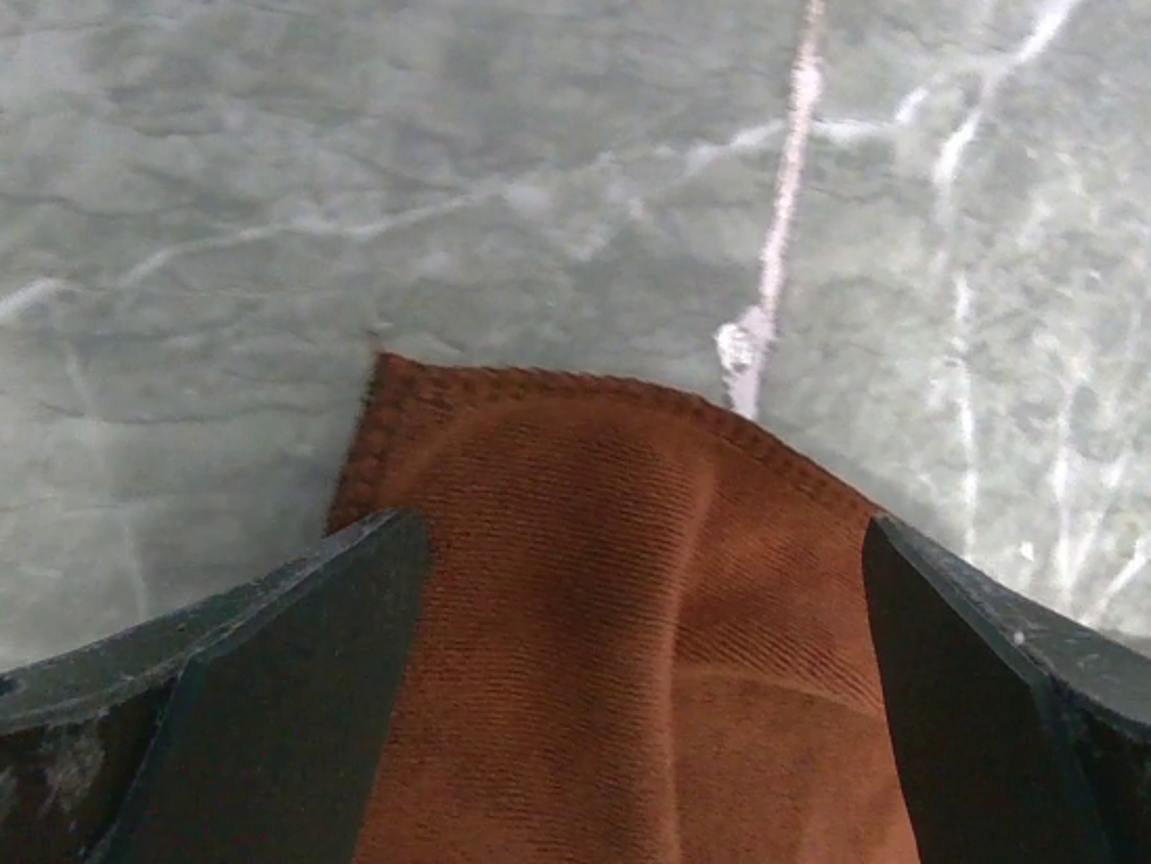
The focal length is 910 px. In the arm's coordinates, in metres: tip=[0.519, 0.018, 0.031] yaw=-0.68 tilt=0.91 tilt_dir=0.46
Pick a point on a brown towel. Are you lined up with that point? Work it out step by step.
Brown towel: pixel (638, 772)
Where the gripper would land if lowered vertically: (602, 517)
Offset right in the picture ≈ 0.008 m
Offset up in the picture ≈ -0.050 m
Picture right, in the arm's axes = (cos(yaw), sin(yaw)) = (cos(-0.68), sin(-0.68)) = (0.778, -0.629)
Picture up, in the arm's axes = (-sin(yaw), cos(yaw)) = (0.629, 0.778)
Move = offset right * picture right + offset up * picture up = 0.008 * (0.778, -0.629) + (-0.050) * (0.629, 0.778) = (-0.025, -0.044) m
Target = tip + move = (0.519, 0.018) + (-0.025, -0.044) = (0.494, -0.026) m
Length of the move = sqrt((-0.025)^2 + (-0.044)^2) = 0.051 m
Lined up (within 0.02 m)? 0.051 >= 0.02, so no
